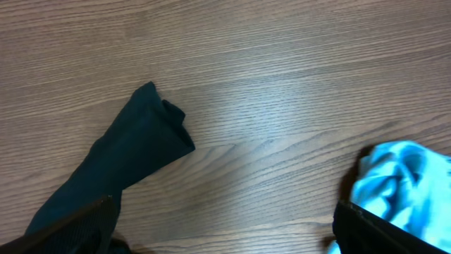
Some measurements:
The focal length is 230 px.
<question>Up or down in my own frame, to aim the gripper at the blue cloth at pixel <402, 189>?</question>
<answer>down</answer>
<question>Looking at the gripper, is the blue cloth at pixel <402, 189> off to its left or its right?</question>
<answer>right</answer>
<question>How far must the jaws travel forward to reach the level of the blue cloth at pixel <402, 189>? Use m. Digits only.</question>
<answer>0.15</answer>
